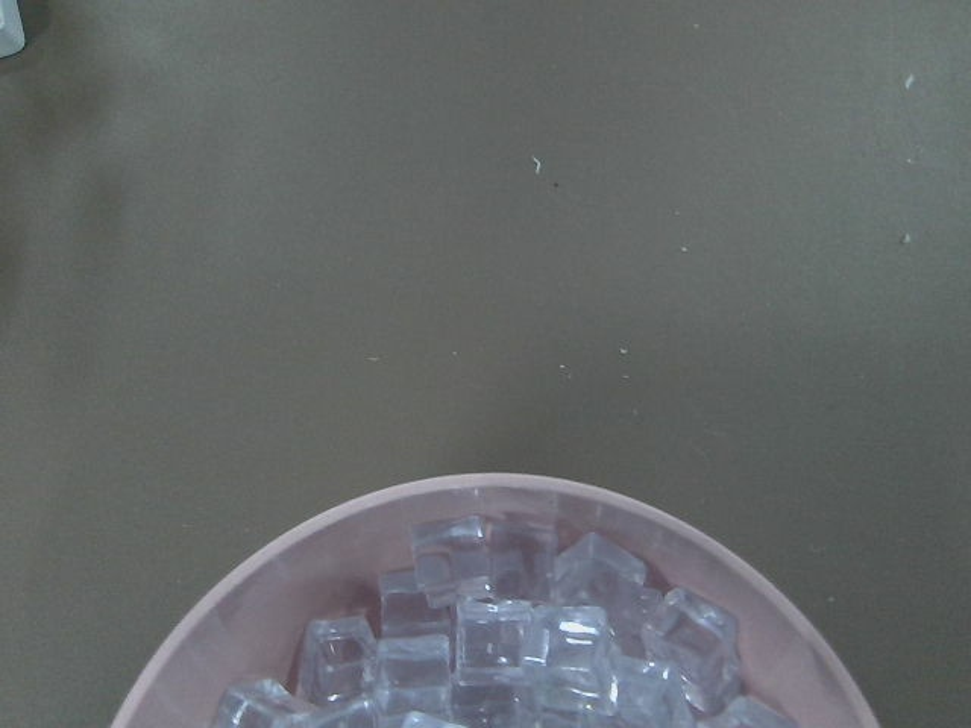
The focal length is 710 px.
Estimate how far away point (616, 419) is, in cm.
28.0
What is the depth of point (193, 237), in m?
0.29
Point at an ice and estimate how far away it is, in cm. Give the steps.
Pixel: (689, 633)
Endpoints: (661, 606), (737, 688)
Apparent size = √((737 − 661)² + (688 − 606)²) = 112 px
True size ≈ 3.1 cm
Distance = focal length × true size ÷ apparent size = 710 × 3.1 ÷ 112 = 19.7 cm
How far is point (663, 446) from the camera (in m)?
0.28
